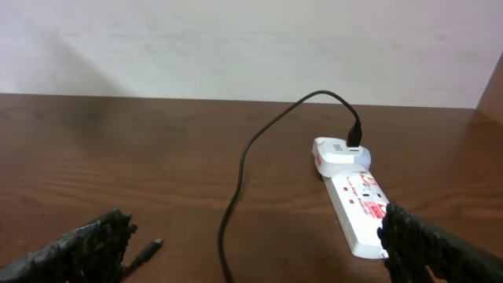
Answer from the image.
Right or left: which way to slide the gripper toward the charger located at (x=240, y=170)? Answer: Left
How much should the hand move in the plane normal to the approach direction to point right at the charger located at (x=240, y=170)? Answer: Left: 0.5 in; down: 5.0 in
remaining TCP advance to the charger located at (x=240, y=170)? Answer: 10.0 in
